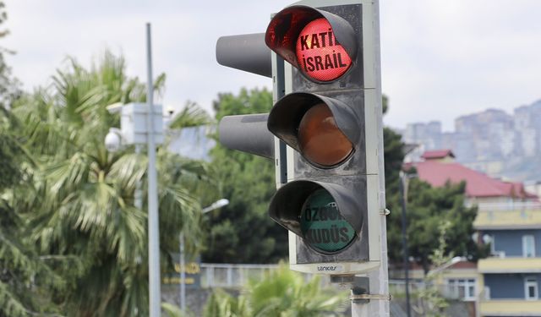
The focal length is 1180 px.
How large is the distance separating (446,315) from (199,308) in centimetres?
1937

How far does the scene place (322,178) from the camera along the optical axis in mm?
4367

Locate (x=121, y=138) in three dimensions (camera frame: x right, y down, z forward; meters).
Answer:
(-2.75, -0.37, 21.78)

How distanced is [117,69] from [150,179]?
5144 mm

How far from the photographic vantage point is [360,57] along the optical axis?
4379 mm

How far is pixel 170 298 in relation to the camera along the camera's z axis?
44.1 meters

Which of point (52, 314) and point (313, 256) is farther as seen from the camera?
point (52, 314)

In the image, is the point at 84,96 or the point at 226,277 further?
the point at 226,277

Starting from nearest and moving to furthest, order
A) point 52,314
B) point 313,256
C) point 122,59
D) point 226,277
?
point 313,256
point 52,314
point 122,59
point 226,277

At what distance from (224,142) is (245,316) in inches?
543

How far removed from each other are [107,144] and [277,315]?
471 centimetres

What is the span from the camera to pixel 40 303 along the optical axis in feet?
65.7

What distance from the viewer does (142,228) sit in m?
22.2

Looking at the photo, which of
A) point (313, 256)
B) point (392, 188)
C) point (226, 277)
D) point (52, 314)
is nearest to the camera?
point (313, 256)

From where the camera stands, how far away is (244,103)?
79750 millimetres

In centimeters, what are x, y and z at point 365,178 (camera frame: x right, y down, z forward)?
(35, 7, 432)

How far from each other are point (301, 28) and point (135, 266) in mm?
18211

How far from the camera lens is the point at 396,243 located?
65.4m

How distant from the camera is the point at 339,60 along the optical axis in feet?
14.4

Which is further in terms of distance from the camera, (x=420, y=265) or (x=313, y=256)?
(x=420, y=265)

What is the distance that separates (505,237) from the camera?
78.6m

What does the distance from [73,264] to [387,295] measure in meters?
18.1

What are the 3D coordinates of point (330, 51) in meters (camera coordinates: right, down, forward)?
(0.22, -0.40, 4.39)
